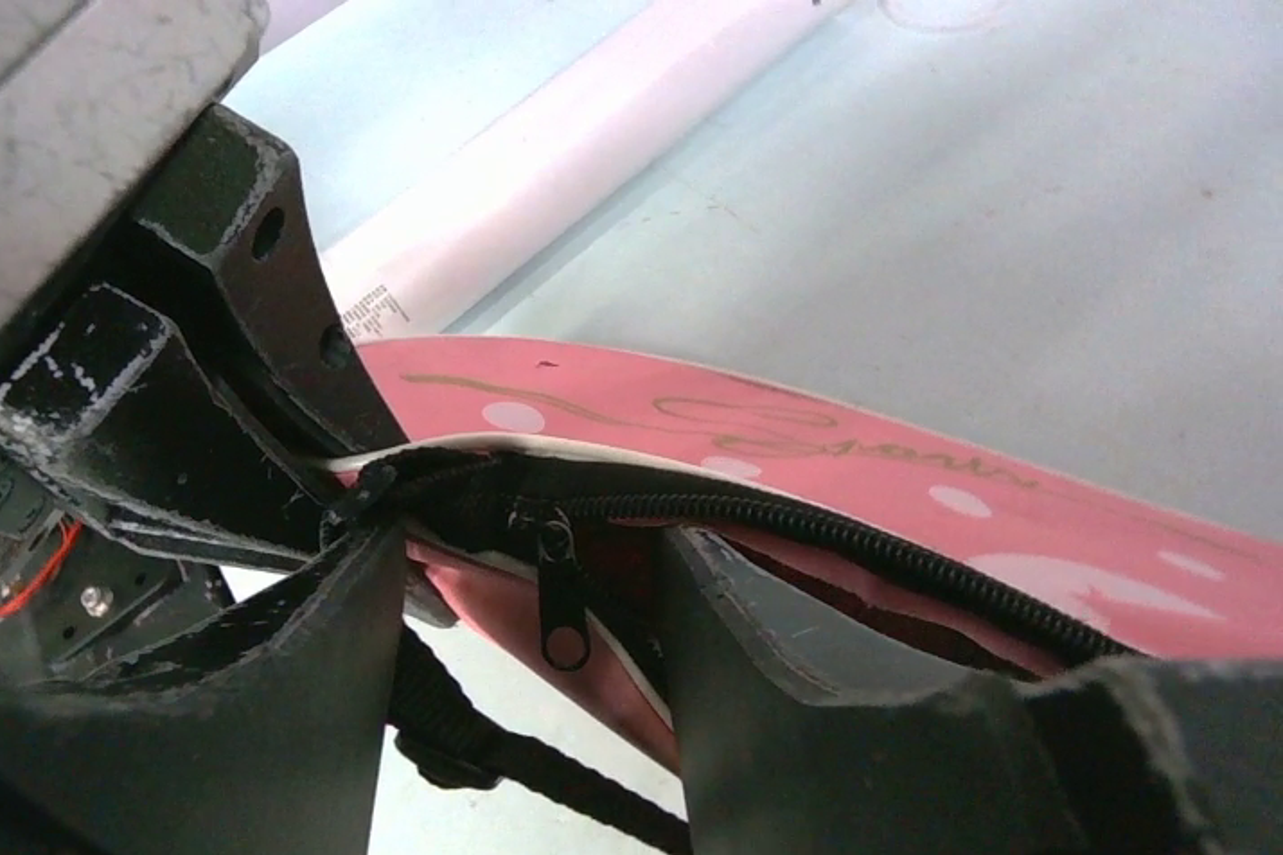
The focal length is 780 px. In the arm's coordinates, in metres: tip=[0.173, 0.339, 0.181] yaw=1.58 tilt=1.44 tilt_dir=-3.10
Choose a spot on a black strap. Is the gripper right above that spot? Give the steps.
Black strap: pixel (466, 753)
Spot straight below the gripper: (523, 525)
Error right in the image ~ -0.011 m
Error up in the image ~ -0.041 m
Image right, in the arm's axes = (cos(yaw), sin(yaw)) = (cos(1.58), sin(1.58)) = (-0.009, 1.000)
Image up, in the arm's axes = (-sin(yaw), cos(yaw)) = (-1.000, -0.009)
Move = error right * image right + error up * image up = -0.011 * (-0.009, 1.000) + (-0.041) * (-1.000, -0.009) = (0.041, -0.011) m
New position = tip + move = (0.173, 0.339) + (0.041, -0.011) = (0.214, 0.328) m
Distance to move = sqrt(0.041**2 + (-0.011)**2) = 0.042 m
Lined up (within 0.02 m)? 0.042 >= 0.02, so no
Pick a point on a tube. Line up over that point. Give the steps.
Tube: pixel (433, 252)
Spot straight below the gripper: (523, 525)
Error right in the image ~ -0.077 m
Error up in the image ~ 0.202 m
Image right, in the arm's axes = (cos(yaw), sin(yaw)) = (cos(1.58), sin(1.58)) = (-0.009, 1.000)
Image up, in the arm's axes = (-sin(yaw), cos(yaw)) = (-1.000, -0.009)
Move = error right * image right + error up * image up = -0.077 * (-0.009, 1.000) + 0.202 * (-1.000, -0.009) = (-0.201, -0.079) m
New position = tip + move = (0.173, 0.339) + (-0.201, -0.079) = (-0.028, 0.260) m
Distance to move = sqrt((-0.201)**2 + (-0.079)**2) = 0.216 m
Lined up already (within 0.02 m)? 0.216 >= 0.02, so no
